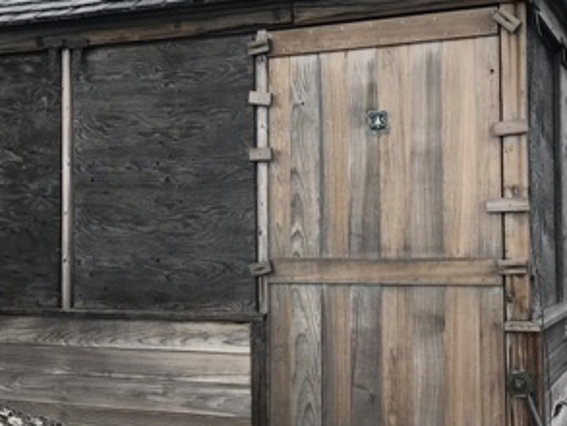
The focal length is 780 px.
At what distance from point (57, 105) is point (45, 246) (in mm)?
1527

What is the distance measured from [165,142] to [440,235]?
2.91 m

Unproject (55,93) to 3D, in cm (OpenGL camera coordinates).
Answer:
(-247, 129, -841)

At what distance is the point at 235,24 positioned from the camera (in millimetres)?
7682

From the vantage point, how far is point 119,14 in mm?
7956

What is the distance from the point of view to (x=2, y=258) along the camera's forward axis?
8.55 meters

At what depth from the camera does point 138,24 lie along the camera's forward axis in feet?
26.3

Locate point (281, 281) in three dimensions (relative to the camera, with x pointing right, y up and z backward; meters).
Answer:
(-0.02, -0.65, -7.47)

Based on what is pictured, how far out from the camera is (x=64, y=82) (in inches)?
328

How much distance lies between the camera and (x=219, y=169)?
7.72 metres

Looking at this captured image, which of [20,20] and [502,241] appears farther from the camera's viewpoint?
[20,20]

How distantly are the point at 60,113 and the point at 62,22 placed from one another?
3.17 ft

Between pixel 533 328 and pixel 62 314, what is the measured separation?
4.70 meters

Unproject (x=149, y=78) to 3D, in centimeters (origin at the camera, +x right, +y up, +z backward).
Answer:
(-138, 139, -804)

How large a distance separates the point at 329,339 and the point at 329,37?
9.34 ft

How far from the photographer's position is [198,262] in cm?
774

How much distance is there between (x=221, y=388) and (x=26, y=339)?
2.36 m

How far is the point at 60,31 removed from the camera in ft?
27.4

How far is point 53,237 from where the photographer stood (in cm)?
834

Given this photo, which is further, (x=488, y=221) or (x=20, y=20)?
(x=20, y=20)
